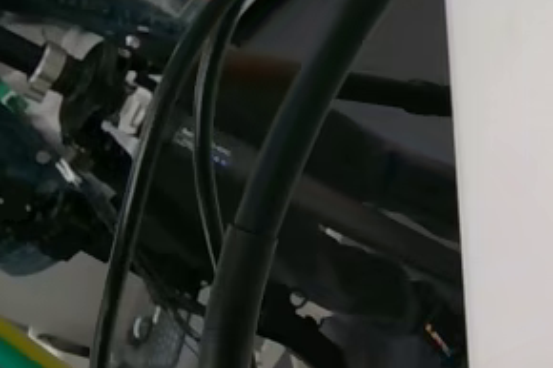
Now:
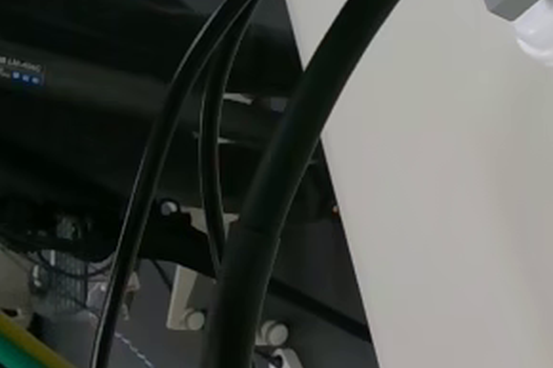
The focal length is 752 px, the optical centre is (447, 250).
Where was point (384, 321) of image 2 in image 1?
out of view
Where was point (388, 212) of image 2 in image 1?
[517, 352]
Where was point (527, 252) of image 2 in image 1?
out of view
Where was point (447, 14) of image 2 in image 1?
out of view
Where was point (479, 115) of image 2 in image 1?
out of view
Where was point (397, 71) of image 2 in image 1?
[551, 225]
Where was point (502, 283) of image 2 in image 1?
out of view
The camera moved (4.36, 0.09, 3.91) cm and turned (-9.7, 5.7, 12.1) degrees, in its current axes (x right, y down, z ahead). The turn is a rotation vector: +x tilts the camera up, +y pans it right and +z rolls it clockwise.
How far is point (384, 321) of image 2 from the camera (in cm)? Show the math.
Same point in image 1: out of view, so can't triangulate
Estimated depth ≈ 53.4 cm
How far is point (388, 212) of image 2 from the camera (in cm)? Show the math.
Same point in image 1: (517, 352)
Lens distortion: small
Without the rotation = (517, 352) rotated by (9.7, -5.7, -12.1) degrees = (448, 216)
Parallax in x = 448 - 388 = 60 px
Pixels from centre = 448 - 447 = 1 px
Depth = (focal length * move right - pixels from centre * move ahead) / parallax = (752 * 4.36 - 1 * 3.91) / 60 = (3278.72 - 3.91) / 60 = 3274.81 / 60 = 54.6 cm
